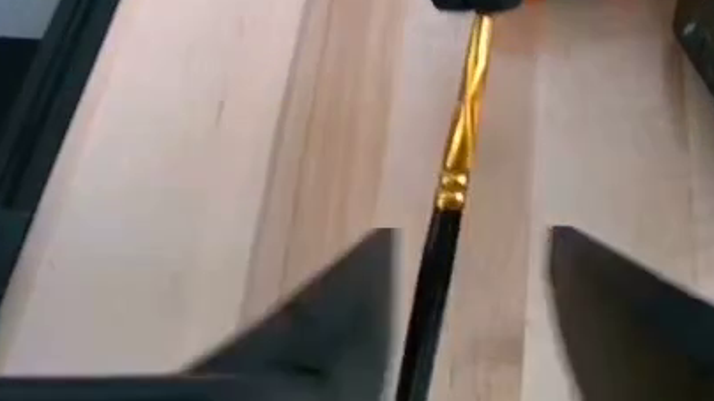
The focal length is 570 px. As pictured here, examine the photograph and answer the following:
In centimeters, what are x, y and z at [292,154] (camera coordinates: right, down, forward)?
(-1.8, -1.4, 17.2)

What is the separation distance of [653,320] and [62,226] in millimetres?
158

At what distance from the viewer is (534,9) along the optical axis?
17.9 centimetres

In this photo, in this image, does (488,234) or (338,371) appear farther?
(488,234)

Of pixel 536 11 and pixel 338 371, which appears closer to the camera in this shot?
pixel 338 371

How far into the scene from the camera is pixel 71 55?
0.193m

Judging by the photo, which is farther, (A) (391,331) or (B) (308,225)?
(B) (308,225)

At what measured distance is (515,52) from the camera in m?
0.174

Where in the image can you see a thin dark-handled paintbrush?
[432,262]

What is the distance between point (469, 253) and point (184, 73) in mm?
104

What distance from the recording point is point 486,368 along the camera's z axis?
0.145 meters

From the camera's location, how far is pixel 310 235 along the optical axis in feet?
0.535

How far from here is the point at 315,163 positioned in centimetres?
17.0

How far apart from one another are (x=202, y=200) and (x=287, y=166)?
2.5 cm

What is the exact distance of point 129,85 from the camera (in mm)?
186

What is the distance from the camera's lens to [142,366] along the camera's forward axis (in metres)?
0.157

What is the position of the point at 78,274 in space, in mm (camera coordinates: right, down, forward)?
(-74, 20, 168)

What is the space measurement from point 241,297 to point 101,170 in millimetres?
58
